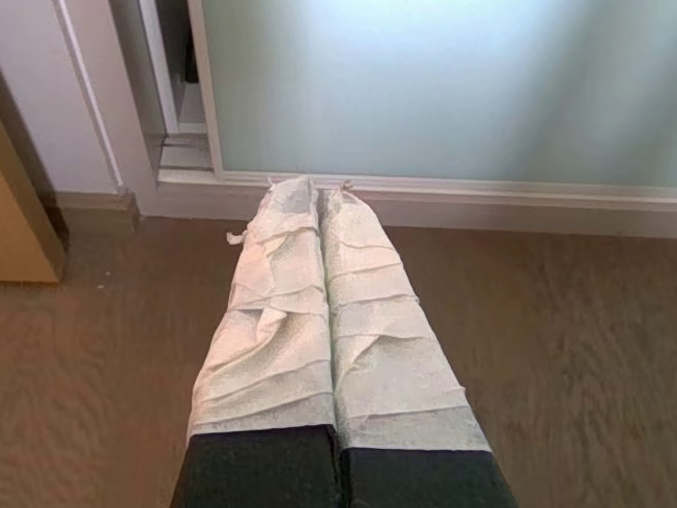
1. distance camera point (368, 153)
Approximately 87.3 centimeters.
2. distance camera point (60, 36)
Approximately 65.2 centimeters.
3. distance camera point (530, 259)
Approximately 94.2 centimeters.
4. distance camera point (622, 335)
Approximately 89.0 centimeters.
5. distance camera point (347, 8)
Approximately 67.9 centimeters.
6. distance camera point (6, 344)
Approximately 81.0 centimeters.
